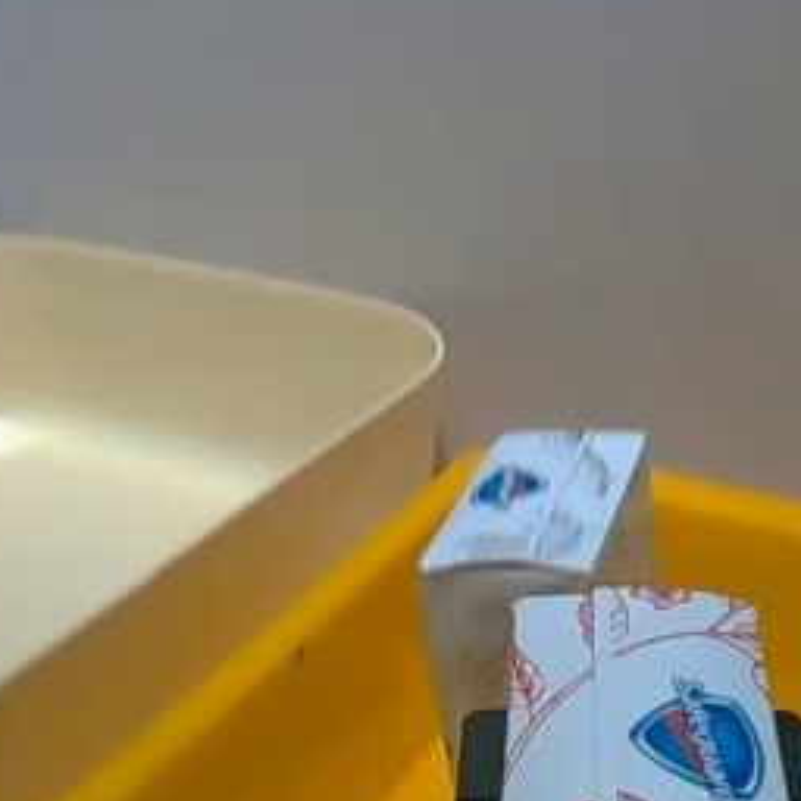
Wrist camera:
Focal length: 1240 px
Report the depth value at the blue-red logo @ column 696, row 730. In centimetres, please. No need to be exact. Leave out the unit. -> 15
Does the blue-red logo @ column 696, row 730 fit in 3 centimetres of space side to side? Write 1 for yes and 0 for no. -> 1
